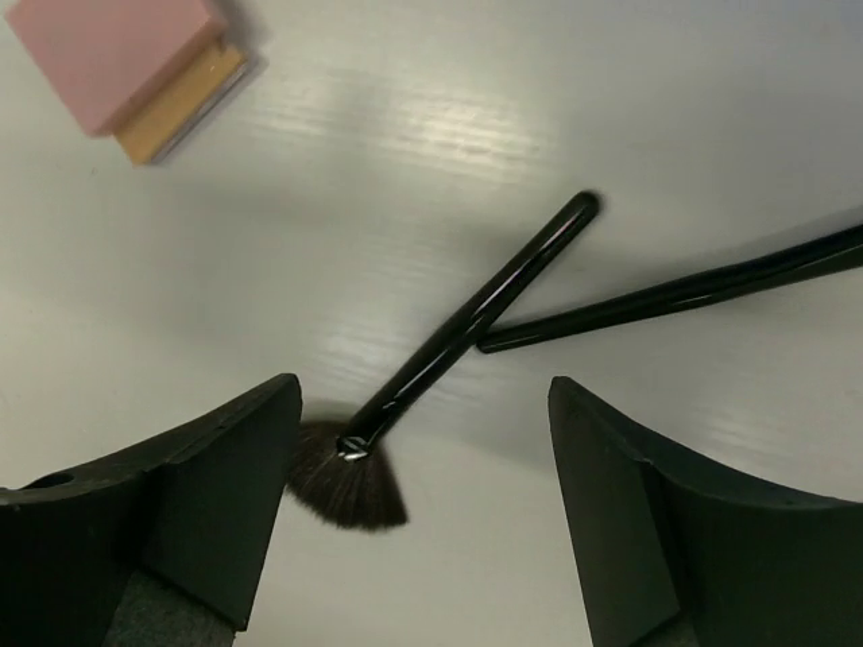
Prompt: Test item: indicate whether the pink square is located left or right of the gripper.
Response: Looks like left.

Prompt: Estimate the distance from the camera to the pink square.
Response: About 19.4 centimeters from the camera.

